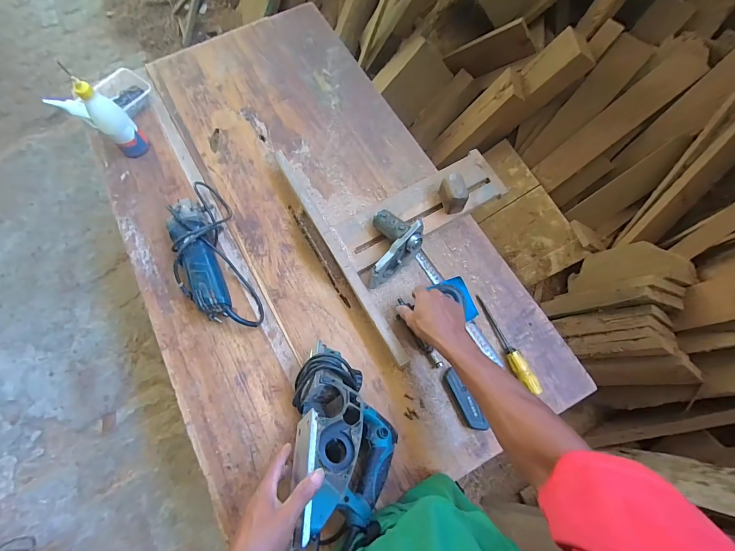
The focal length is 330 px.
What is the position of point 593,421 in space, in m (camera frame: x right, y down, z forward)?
(0.776, 0.501, 1.144)

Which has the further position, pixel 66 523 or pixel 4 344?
pixel 4 344

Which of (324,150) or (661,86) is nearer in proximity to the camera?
(324,150)

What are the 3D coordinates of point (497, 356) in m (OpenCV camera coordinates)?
(0.247, 0.154, 0.631)

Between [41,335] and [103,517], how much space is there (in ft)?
2.555

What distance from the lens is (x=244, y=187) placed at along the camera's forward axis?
2.543ft

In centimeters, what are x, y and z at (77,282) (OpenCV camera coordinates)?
(-128.6, 3.0, 147.7)

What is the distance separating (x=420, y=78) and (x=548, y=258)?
91.0 centimetres

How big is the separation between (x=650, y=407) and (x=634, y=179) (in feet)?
2.455

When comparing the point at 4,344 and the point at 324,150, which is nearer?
the point at 324,150

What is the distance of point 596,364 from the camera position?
1.031 metres

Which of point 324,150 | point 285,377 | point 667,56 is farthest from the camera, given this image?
point 667,56

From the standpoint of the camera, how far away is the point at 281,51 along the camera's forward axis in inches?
36.08

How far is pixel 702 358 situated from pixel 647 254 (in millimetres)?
323

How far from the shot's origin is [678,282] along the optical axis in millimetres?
934

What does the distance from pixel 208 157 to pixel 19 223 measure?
1394 millimetres

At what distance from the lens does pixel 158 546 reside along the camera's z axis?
3.779 feet

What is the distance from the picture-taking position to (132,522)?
46.12 inches

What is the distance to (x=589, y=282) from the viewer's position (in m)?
1.120

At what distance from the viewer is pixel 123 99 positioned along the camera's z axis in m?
0.843

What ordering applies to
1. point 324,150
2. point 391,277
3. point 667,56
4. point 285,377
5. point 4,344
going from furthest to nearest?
1. point 4,344
2. point 667,56
3. point 324,150
4. point 391,277
5. point 285,377

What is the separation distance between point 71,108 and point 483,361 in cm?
104.7

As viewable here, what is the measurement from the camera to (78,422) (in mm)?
1283
